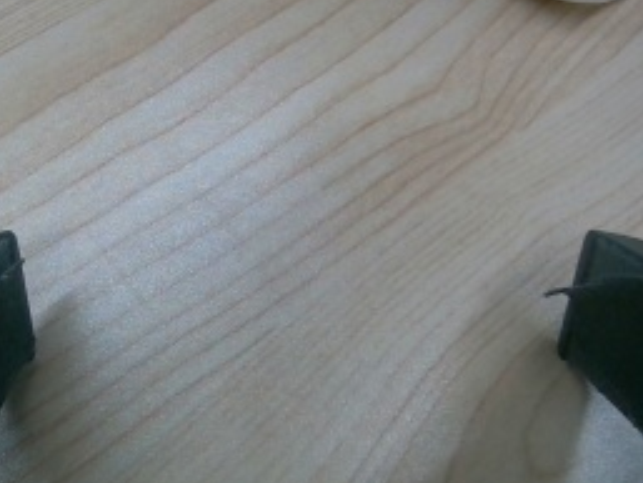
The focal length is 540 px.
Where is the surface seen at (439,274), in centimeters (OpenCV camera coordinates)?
(2.6, 0.7, 12.6)

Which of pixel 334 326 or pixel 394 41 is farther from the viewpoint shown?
pixel 394 41

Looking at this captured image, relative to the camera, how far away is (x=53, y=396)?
0.102 metres

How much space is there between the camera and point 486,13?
16.4 cm

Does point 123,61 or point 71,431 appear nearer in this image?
point 71,431

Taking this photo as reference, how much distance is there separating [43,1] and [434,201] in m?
0.121

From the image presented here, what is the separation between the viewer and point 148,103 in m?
0.136

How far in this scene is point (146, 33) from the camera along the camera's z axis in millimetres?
146

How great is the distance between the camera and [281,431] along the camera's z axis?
0.106 metres

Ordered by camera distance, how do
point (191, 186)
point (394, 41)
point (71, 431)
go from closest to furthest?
point (71, 431) < point (191, 186) < point (394, 41)

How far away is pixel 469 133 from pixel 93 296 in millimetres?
100

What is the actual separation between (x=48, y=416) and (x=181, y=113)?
78mm

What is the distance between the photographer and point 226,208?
0.412 feet

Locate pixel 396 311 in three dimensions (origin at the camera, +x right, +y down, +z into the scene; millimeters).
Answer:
(16, 15, 120)

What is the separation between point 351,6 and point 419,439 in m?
0.118

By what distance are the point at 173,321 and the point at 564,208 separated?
0.096 m

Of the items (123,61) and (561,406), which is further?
(123,61)

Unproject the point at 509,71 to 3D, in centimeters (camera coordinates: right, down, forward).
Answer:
(5.0, -4.6, 15.5)

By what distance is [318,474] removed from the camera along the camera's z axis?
103 mm

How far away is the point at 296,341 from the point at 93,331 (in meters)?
0.043

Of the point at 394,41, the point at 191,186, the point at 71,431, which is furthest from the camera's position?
the point at 394,41

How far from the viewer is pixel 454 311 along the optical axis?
12.2 cm

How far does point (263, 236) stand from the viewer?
124 millimetres
